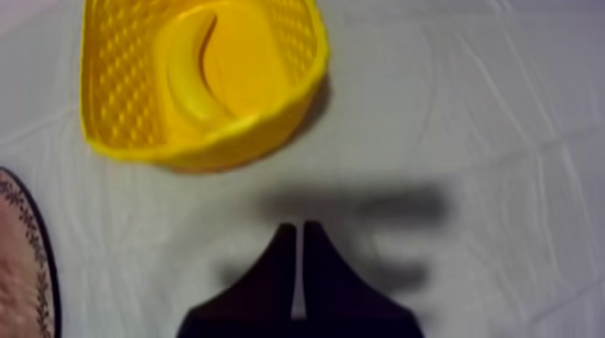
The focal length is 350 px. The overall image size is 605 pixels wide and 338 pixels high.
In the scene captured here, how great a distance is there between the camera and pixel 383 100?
1.037ft

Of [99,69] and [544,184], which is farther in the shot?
[544,184]

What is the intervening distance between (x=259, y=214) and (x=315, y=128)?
0.295ft

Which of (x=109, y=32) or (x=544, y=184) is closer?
(x=109, y=32)

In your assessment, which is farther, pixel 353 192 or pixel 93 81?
pixel 353 192

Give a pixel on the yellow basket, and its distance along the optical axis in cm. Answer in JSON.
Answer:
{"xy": [117, 89], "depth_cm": 25.2}

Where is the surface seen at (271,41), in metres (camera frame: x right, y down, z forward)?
(-0.039, -0.124, 0.320)

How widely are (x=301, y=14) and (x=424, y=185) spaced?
179mm

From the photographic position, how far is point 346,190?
295mm

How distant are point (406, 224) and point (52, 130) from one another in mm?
383

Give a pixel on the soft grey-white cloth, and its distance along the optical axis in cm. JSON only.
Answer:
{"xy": [495, 108], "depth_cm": 31.4}

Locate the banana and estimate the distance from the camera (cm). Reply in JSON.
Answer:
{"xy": [189, 75], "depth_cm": 30.5}

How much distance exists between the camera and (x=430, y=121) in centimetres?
31.1

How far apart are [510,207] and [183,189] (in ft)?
0.989

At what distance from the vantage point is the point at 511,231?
11.18 inches

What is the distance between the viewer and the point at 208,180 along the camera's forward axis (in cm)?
29.8

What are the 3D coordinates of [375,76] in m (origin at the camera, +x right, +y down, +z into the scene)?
(0.061, -0.089, 0.322)

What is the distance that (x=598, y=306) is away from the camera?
0.261 m

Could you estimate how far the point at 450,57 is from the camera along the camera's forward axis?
0.329 m

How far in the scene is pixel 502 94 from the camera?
1.044 feet
